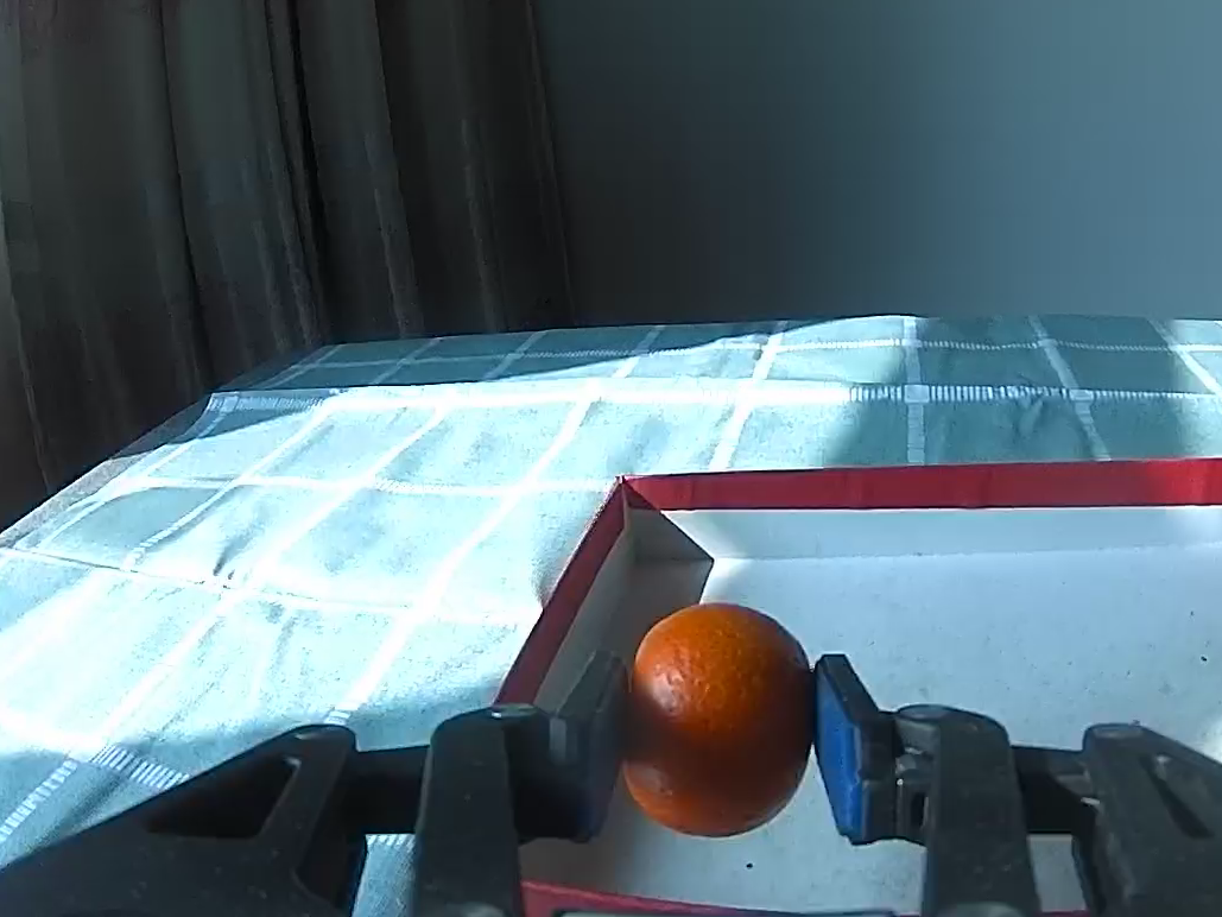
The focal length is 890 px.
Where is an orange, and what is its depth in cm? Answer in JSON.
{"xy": [719, 682], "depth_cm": 13.3}
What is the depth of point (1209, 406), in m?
0.431
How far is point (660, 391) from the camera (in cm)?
49.1
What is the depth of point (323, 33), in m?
0.860
